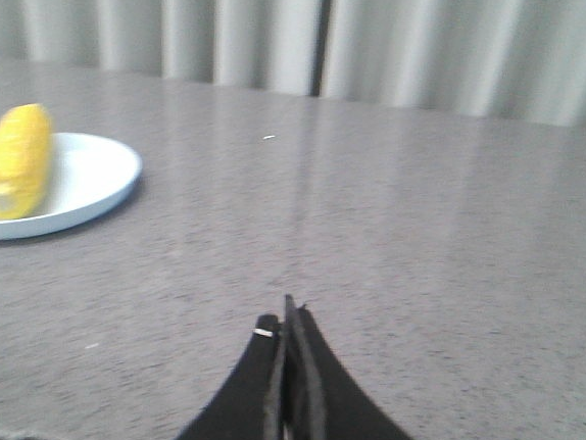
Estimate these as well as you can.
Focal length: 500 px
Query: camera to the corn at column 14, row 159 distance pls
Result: about 0.376 meters
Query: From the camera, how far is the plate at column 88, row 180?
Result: about 0.455 meters
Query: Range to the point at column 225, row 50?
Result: about 0.775 meters
